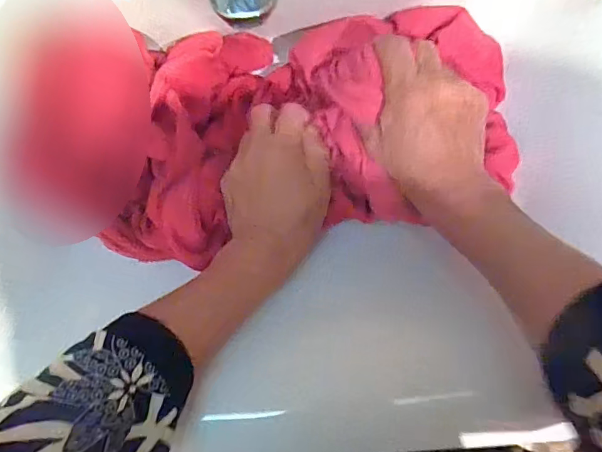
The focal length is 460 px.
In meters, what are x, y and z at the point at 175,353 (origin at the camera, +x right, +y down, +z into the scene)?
(-0.071, 0.072, 0.262)

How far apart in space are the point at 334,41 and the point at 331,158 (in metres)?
0.089

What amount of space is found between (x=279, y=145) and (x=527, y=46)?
0.186 metres

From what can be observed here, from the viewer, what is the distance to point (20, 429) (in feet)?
0.677

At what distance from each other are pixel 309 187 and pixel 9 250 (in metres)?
0.226

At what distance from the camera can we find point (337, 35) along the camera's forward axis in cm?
34.5

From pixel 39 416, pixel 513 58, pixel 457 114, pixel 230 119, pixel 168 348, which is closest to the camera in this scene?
pixel 39 416

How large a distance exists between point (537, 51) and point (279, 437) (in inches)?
12.52

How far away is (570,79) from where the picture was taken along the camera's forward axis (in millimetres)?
313

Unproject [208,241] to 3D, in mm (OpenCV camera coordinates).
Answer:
(-71, 12, 355)

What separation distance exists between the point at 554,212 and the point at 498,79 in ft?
0.341

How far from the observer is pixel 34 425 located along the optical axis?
0.209m

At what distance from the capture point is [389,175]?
1.036 feet

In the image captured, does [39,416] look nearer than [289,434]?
Yes

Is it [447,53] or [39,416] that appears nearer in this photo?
[39,416]

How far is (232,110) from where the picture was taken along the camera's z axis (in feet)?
1.259

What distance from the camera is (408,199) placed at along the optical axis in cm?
31.4

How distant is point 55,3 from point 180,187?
5.77 inches

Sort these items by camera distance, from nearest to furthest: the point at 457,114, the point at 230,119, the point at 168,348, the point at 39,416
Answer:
the point at 39,416 → the point at 168,348 → the point at 457,114 → the point at 230,119

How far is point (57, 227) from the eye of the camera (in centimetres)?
34.9

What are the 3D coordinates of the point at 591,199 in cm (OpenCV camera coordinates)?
(19.6, -1.8, 31.9)

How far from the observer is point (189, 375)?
0.271 m
